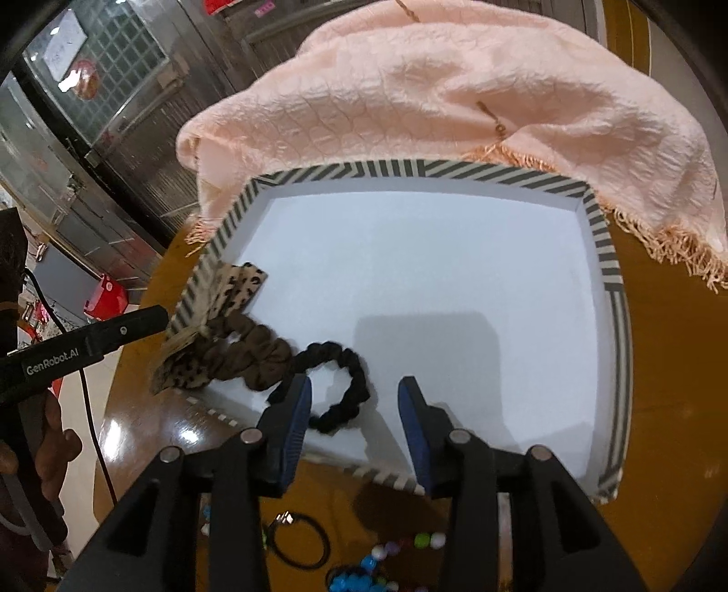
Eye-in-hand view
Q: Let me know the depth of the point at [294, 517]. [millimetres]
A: 147 millimetres
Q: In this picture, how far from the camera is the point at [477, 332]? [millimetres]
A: 166 millimetres
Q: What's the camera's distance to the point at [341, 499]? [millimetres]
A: 146 millimetres
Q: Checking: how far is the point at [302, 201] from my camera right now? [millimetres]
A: 276 millimetres
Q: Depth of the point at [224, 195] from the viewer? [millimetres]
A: 298 millimetres
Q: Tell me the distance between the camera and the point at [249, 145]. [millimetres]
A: 312 millimetres
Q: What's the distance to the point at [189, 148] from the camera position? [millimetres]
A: 278 millimetres
